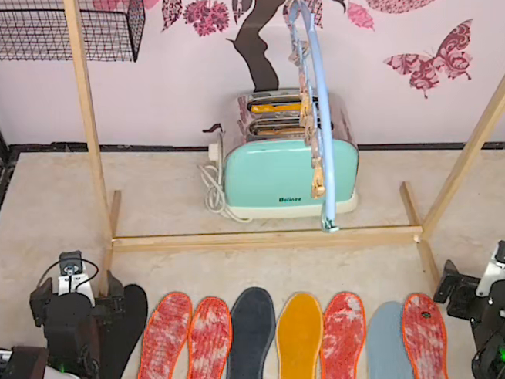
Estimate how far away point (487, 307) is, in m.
0.760
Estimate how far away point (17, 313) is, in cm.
99.7
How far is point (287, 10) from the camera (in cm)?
104.2
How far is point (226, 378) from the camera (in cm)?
90.5
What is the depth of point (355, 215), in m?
1.117
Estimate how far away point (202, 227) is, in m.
1.114
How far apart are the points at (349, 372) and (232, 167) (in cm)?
40.2
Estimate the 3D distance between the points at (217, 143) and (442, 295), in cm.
48.7
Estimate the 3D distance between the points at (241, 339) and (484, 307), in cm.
38.7
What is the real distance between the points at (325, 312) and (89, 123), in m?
0.509
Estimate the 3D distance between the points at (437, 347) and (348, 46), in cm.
57.2
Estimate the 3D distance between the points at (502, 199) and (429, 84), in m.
0.279
